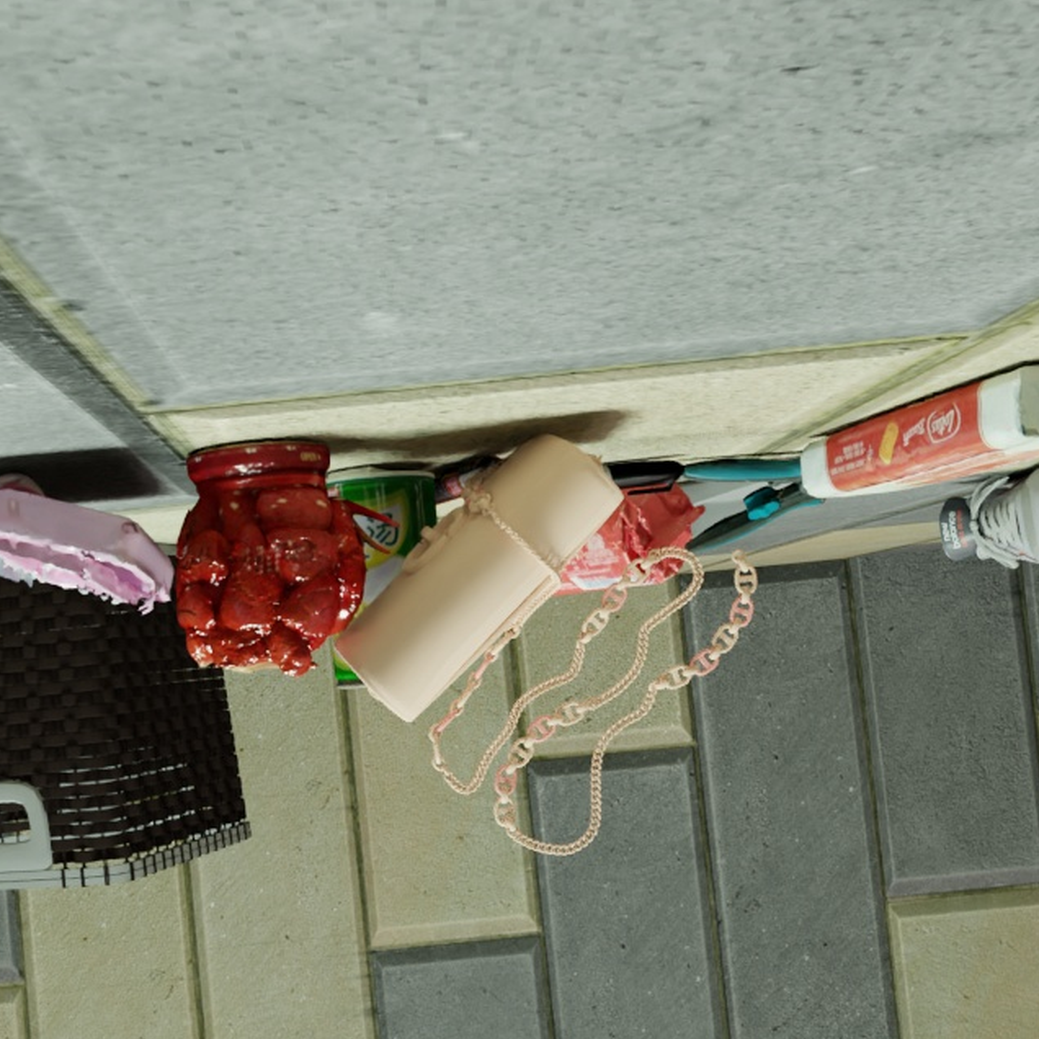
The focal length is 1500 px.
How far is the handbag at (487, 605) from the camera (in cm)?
75.6
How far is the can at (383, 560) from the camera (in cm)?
84.7
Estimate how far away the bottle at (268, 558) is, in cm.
72.6
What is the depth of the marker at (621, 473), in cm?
92.6
